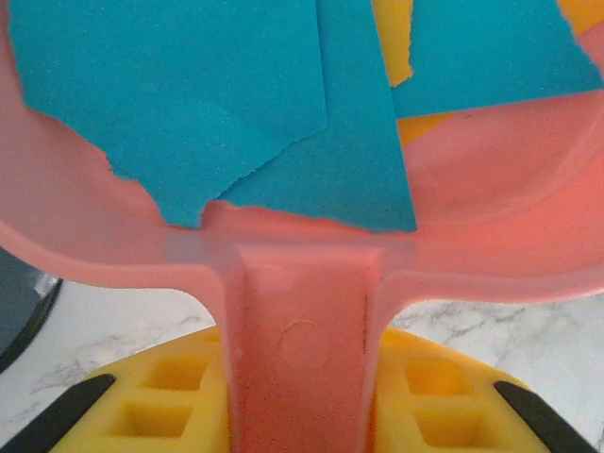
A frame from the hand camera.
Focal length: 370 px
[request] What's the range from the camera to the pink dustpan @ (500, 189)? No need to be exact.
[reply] 8 cm
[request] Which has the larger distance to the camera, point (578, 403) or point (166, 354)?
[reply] Point (578, 403)
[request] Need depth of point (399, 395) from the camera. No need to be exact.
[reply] 6 cm
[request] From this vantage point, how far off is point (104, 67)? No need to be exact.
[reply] 8 cm
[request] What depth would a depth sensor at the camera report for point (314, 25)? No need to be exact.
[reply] 8 cm
